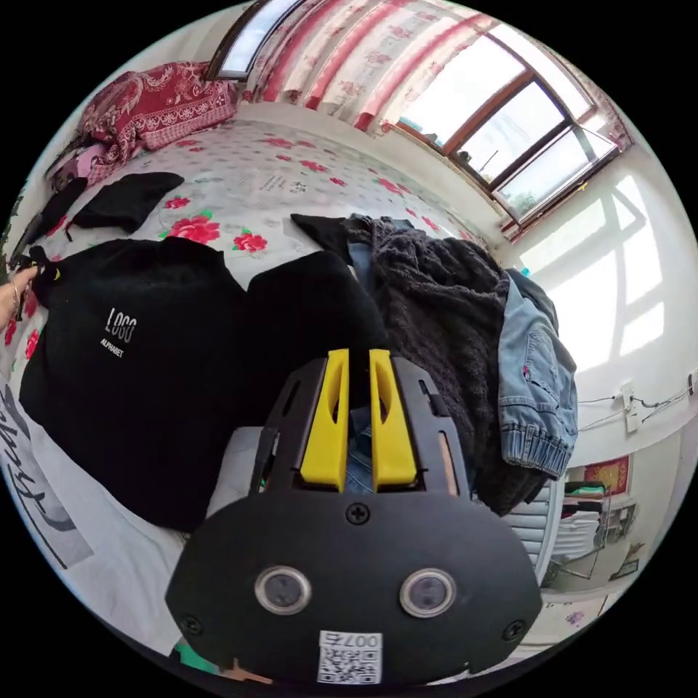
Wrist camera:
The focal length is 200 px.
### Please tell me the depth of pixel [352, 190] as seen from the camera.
About 0.841 m

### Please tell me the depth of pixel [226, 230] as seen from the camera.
About 0.433 m

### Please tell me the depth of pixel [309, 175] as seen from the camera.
About 0.739 m

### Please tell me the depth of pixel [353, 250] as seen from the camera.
About 0.571 m

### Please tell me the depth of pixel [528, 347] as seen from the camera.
About 0.338 m

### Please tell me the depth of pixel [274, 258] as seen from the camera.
About 0.466 m

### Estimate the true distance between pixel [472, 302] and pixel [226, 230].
About 0.642 m

